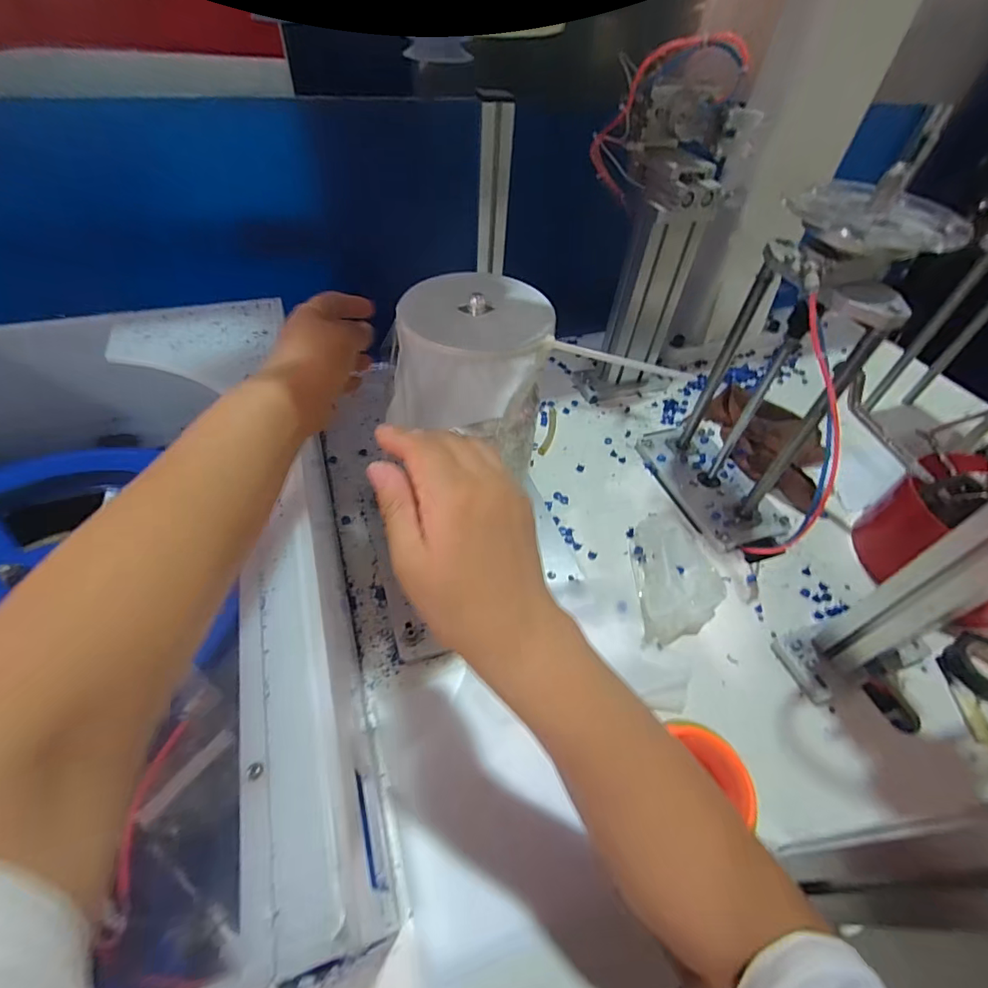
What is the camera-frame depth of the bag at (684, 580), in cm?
52.0
